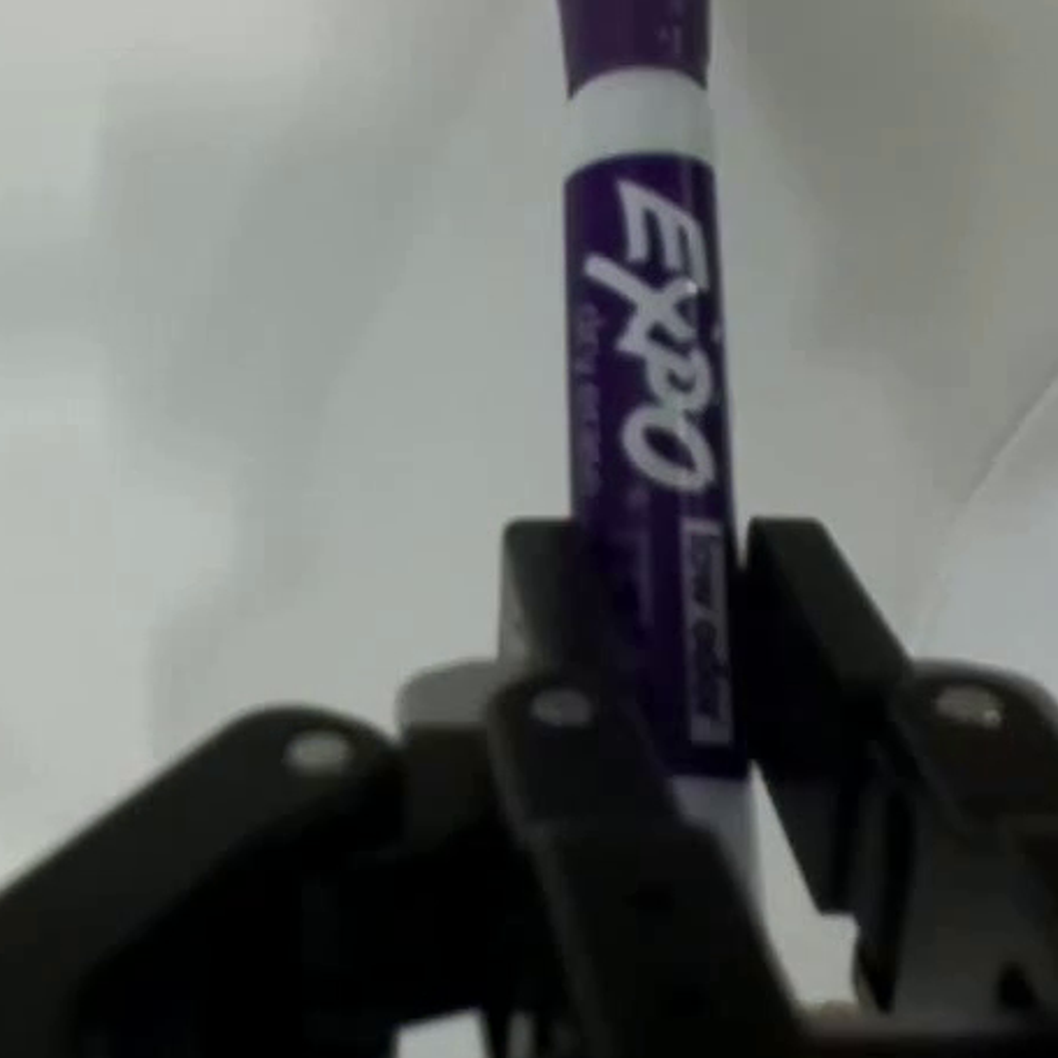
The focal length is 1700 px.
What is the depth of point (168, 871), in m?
0.106
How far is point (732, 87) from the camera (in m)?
0.216
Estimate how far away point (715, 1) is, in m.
0.214
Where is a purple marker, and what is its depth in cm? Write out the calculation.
Pixel: (643, 370)
Opposite edges: (570, 376), (725, 369)
Size in pixels = √((725 − 570)² + (376 − 369)²) = 155 px
True size ≈ 1.5 cm
Depth = focal length × true size / size in pixels = 1700 × 1.5 / 155 = 16.5 cm
